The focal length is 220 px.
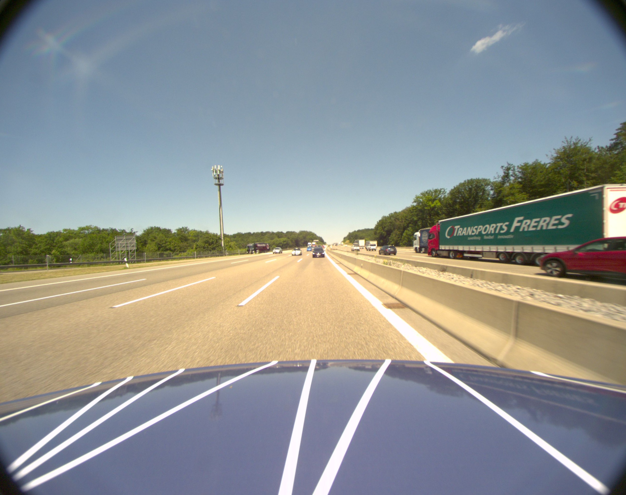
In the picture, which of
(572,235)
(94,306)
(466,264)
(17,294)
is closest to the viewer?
(94,306)

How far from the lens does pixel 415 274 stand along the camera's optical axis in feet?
25.6

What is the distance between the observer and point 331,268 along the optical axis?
1654 centimetres

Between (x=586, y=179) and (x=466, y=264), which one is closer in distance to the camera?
(x=466, y=264)

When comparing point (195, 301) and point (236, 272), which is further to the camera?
point (236, 272)

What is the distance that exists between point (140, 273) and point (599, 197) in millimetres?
27035

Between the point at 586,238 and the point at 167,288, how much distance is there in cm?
1992

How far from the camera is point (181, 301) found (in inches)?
285

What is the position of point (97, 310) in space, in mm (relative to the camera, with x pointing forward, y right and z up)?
(6261, -6168, -1735)

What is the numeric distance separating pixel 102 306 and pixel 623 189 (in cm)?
2034

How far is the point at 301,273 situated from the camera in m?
13.7

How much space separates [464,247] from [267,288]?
18902 millimetres

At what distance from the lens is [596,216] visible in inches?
408

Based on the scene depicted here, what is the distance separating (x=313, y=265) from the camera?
1956cm

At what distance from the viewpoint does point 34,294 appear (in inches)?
352

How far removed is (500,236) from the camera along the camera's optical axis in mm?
15889

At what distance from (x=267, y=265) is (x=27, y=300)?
14.4 meters

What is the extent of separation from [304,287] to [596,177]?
85583mm

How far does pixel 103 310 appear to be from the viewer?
6.35 meters

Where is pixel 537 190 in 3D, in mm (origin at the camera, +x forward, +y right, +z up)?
(68051, 69278, 18446)

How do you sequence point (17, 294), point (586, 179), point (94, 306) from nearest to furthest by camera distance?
point (94, 306) → point (17, 294) → point (586, 179)

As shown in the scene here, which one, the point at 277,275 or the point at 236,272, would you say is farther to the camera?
the point at 236,272

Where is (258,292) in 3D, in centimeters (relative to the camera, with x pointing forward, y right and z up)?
(844, -213, -161)
